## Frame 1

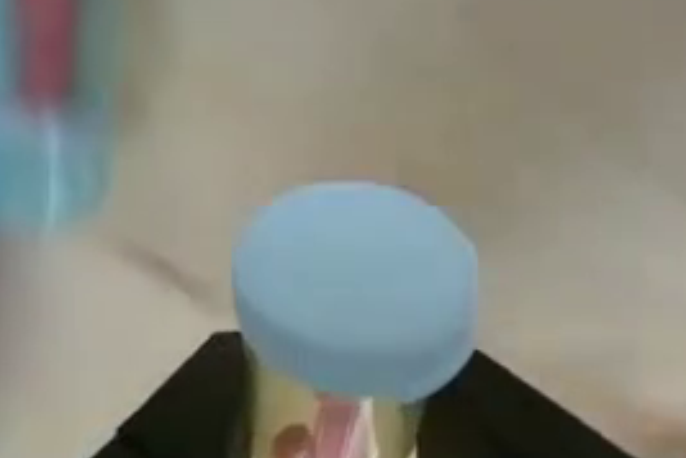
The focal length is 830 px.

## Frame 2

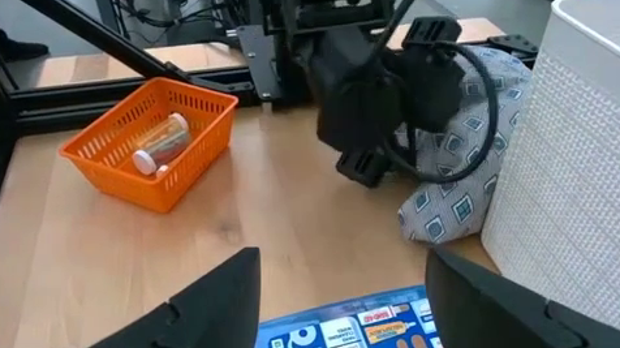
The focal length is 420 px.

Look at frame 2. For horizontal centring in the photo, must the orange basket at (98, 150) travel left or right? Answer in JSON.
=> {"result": "right"}
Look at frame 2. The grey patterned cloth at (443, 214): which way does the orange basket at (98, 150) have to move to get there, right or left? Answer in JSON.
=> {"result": "right"}
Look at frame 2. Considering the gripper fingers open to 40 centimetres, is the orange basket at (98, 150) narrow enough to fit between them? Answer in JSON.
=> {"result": true}
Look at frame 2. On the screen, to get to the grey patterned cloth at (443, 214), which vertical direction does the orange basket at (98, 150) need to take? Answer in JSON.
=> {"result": "down"}
